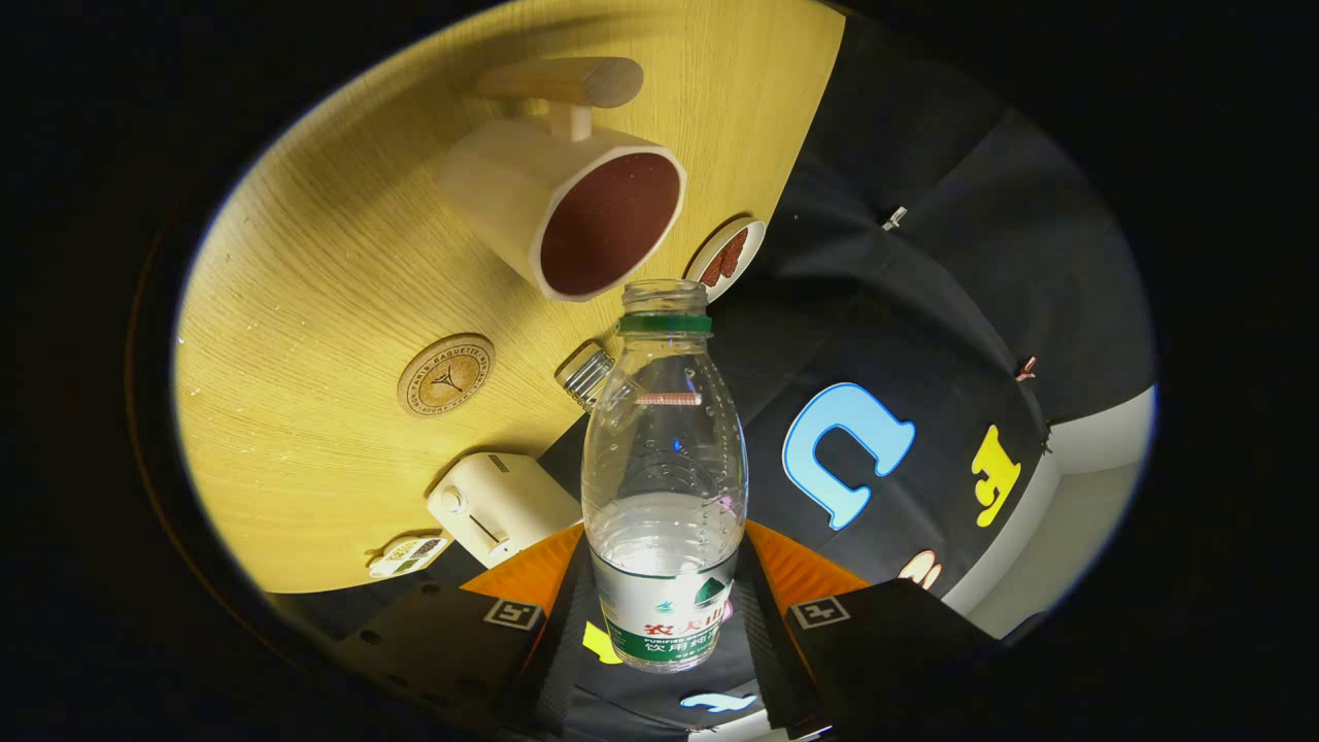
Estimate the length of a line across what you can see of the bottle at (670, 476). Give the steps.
Real size ≈ 5.6 cm
Opposite edges: (581, 476), (747, 476)
Size in pixels = 747 - 581 = 166 px
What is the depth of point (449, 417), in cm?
27.4
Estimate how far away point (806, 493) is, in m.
0.633
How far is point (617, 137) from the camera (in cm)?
10.5
